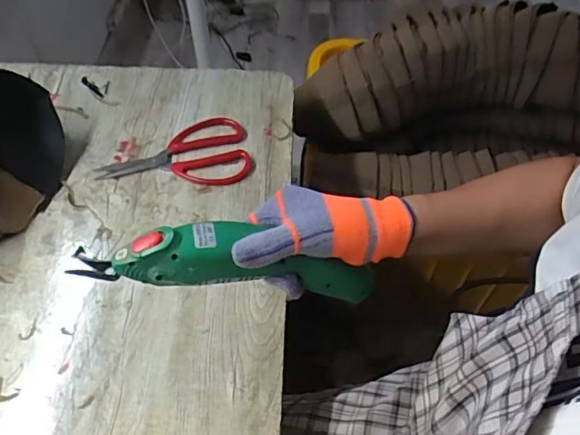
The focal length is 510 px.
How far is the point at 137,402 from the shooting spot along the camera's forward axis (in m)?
0.47

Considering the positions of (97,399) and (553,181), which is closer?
(553,181)

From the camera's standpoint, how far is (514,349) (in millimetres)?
309

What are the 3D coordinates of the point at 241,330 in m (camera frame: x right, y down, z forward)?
(-0.050, 0.116, 0.518)

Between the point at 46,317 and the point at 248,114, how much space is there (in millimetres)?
367

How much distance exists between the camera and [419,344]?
3.632 ft

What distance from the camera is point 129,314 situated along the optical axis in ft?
1.75

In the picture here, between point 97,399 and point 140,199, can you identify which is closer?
point 97,399

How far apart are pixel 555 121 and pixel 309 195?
721 mm

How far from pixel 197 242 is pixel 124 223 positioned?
25.9cm

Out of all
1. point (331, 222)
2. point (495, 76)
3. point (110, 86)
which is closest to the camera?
point (331, 222)

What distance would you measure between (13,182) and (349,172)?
1.511 feet

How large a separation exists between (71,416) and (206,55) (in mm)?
1179

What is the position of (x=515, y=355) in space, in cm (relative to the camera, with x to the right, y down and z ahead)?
(14.0, 8.6, 30.8)

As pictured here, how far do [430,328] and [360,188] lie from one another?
1.515ft

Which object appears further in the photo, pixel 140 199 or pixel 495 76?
pixel 495 76

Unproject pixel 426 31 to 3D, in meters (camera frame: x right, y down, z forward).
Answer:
(0.232, -0.315, 0.877)

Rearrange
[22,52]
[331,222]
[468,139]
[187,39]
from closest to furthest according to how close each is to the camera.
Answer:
[331,222]
[468,139]
[22,52]
[187,39]

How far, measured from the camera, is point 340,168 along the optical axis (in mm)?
805

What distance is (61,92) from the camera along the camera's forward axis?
0.76 m

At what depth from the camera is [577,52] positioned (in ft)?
2.88

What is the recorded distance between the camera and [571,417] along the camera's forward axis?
0.23 metres

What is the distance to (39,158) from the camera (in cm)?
64.7
